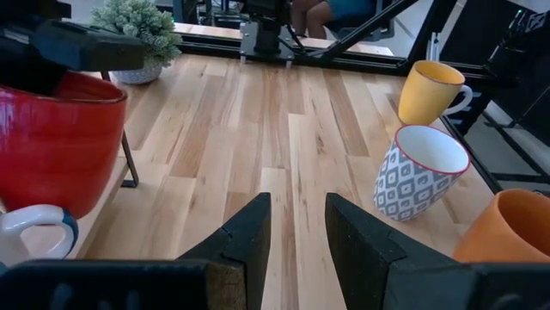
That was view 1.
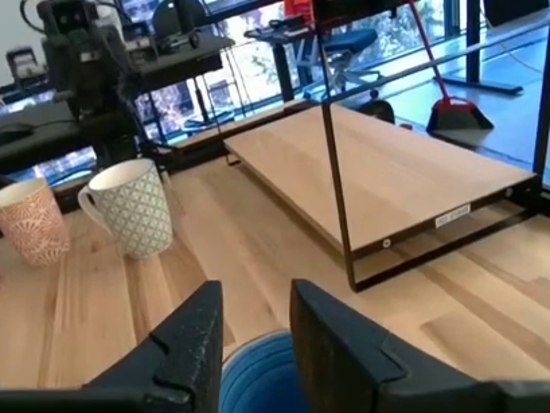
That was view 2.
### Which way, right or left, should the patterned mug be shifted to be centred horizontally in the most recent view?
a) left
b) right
b

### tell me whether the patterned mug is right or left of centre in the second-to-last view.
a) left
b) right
b

